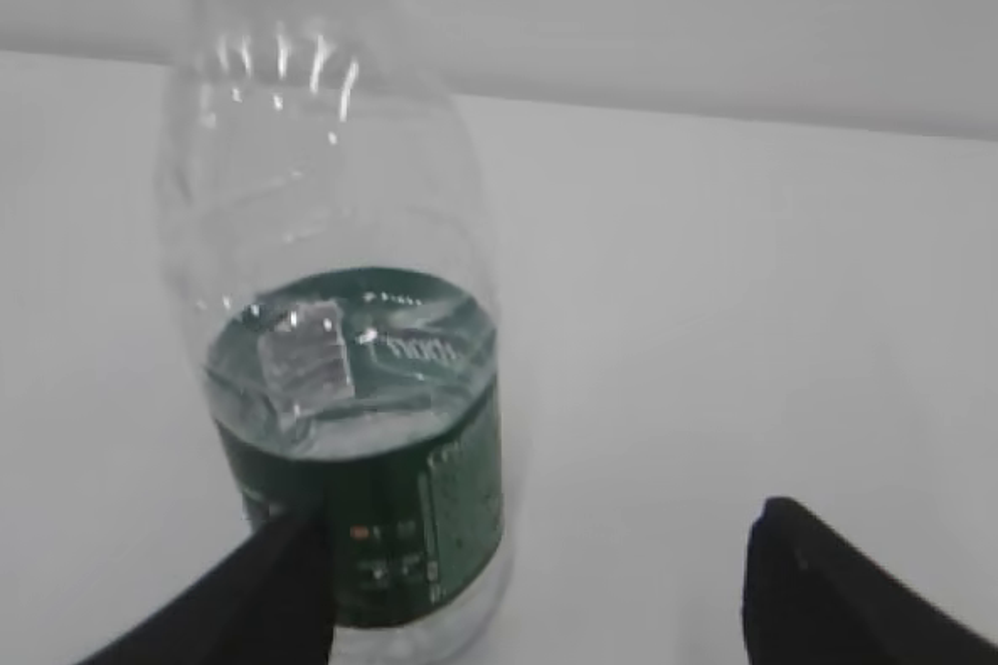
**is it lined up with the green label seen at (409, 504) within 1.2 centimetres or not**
No

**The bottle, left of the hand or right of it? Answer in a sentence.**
Relative to the gripper, the bottle is on the left.

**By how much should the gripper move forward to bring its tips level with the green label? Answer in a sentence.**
The forward offset of the green label from the gripper's fingertips along the tool axis is 1.9 centimetres.

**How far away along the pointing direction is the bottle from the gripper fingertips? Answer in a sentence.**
Measured along the approach axis, the fingertips are short of the bottle by 23.6 centimetres.

